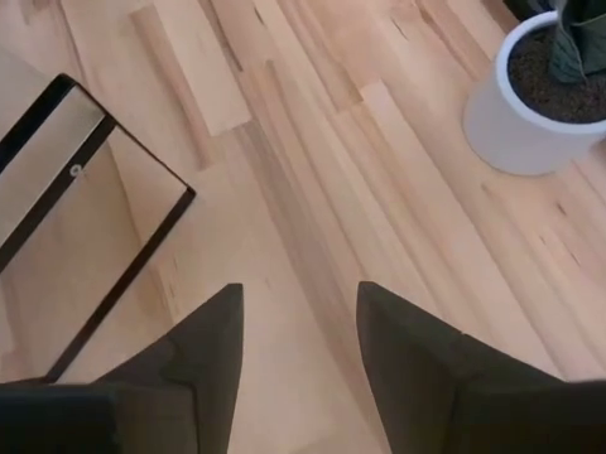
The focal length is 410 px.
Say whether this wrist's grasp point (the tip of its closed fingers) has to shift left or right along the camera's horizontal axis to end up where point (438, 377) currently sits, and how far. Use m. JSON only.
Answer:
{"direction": "right", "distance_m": 0.021}

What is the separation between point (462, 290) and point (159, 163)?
0.281 m

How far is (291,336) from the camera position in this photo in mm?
325

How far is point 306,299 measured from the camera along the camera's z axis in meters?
0.332

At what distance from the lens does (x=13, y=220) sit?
204mm

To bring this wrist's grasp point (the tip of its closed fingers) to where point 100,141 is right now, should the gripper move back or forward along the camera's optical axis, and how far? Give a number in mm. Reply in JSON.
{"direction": "forward", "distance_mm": 111}

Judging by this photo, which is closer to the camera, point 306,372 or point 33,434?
point 33,434

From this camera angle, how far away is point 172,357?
0.204 ft

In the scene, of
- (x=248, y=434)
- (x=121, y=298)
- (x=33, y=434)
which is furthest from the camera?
(x=121, y=298)

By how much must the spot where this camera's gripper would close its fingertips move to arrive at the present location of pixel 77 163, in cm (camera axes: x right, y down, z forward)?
(-12.5, -5.5, 10.6)

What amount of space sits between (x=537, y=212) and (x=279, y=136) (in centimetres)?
22.0

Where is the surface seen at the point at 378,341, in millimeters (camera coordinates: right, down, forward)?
(16, 25, 92)

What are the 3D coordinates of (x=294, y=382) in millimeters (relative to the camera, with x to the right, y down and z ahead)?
(-7, 121, 316)

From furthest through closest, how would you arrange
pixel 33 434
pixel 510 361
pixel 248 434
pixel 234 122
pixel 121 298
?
pixel 234 122, pixel 121 298, pixel 248 434, pixel 510 361, pixel 33 434

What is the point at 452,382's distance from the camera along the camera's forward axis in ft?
0.209

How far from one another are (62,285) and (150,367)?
34.5cm

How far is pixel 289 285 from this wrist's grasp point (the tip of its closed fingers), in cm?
22.8

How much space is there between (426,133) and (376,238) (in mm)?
104

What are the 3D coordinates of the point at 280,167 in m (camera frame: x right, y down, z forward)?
(-0.020, -0.053, 0.362)

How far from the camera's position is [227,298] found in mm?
90

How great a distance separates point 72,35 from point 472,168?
0.420 meters

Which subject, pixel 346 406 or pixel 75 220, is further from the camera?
pixel 75 220

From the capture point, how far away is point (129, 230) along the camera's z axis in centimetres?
35.4

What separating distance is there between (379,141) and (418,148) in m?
0.033

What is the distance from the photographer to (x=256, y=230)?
13.71 inches

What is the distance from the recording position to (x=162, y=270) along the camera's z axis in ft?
1.126

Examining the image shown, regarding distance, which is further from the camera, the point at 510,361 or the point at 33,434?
the point at 510,361
